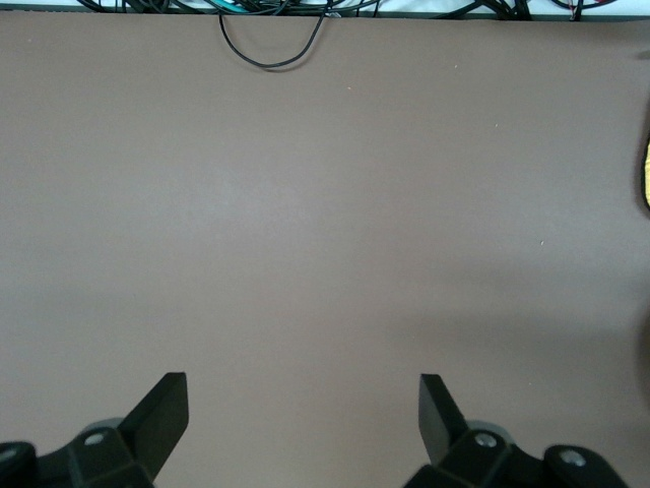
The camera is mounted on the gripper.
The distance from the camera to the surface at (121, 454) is 10cm.
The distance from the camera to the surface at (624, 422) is 56cm.
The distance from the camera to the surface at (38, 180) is 63cm.
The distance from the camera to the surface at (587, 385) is 56cm.
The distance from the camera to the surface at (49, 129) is 62cm.
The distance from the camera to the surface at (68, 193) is 62cm.
